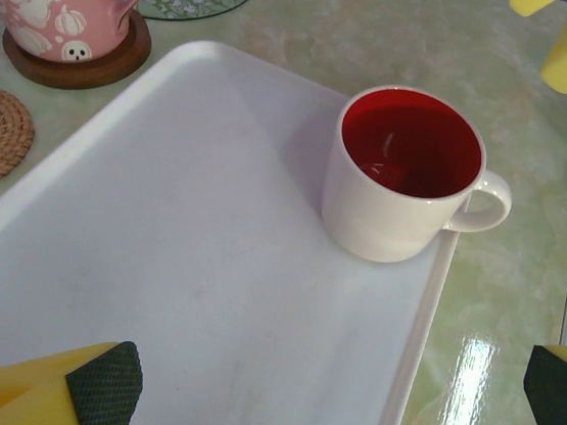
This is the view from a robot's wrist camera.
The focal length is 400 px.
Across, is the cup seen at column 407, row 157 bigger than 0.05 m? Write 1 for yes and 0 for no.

1

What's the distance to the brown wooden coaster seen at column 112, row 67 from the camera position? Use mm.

319

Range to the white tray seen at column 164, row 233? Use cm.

25.9

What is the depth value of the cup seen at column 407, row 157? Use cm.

28.1

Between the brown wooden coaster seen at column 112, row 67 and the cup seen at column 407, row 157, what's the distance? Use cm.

24.4

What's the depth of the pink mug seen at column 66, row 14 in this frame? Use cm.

28.0

